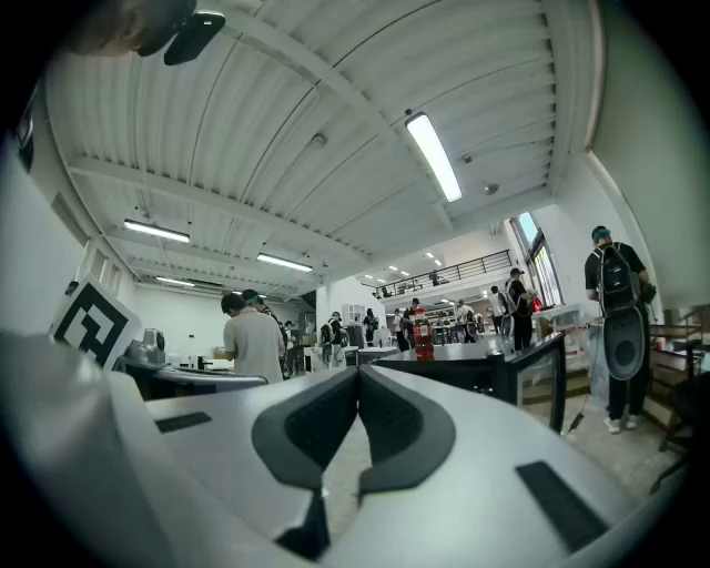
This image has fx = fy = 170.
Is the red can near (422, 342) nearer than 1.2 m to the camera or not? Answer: Yes.
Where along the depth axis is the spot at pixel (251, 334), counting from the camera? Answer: 1.07 m.
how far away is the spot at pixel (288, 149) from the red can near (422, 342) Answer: 1.99 m.
